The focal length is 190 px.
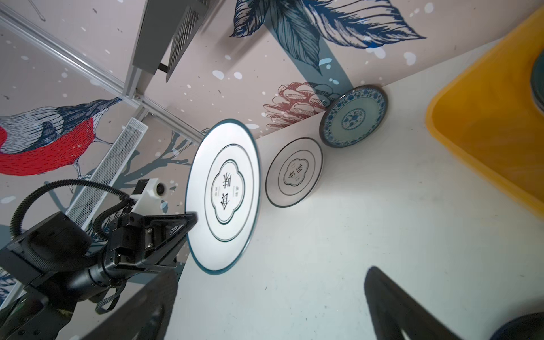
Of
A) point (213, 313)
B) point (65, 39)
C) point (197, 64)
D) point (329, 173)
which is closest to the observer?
point (329, 173)

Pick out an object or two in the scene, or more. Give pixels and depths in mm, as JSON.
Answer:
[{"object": "teal patterned plate", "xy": [353, 116], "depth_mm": 426}]

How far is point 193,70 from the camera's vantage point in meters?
0.554

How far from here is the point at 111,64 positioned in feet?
1.996

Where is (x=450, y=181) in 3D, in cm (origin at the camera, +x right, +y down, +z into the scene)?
(24.1, 1.8, 25.7)

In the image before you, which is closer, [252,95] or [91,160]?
[252,95]

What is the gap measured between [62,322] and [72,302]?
0.071ft

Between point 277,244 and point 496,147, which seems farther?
point 277,244

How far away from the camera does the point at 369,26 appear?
347 mm

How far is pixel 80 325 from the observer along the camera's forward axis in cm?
55.4

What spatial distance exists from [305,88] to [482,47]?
0.314 m

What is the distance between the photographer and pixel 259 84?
53.0 centimetres

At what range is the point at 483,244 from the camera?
0.212 metres

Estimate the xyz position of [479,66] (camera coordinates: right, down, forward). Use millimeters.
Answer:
(250, -114, 229)

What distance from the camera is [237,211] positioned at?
22.2 cm

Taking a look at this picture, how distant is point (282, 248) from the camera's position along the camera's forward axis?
1.341 ft

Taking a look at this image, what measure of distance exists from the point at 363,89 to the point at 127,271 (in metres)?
0.522

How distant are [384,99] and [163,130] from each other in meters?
0.761
